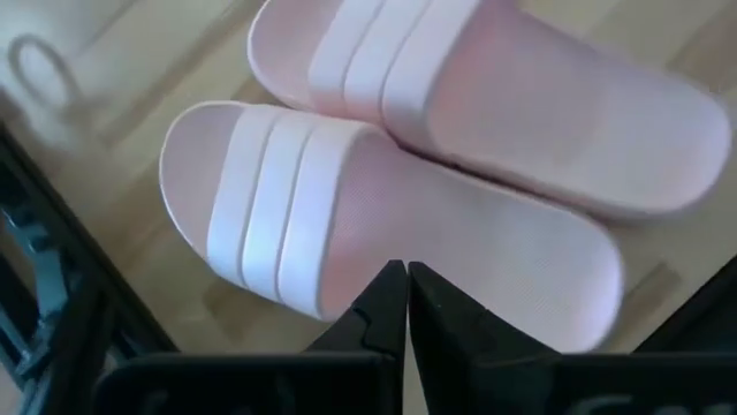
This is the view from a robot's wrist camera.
Depth reading at the spot at pixel 78,370? Reply in plain English. 6.9in.
What's the camera depth reading for the spot at pixel 538,242? Reply in plain English. Close to 7.6in.
farther from camera: the spot at pixel 495,321 or the spot at pixel 628,161? Reply in plain English. The spot at pixel 628,161 is further.
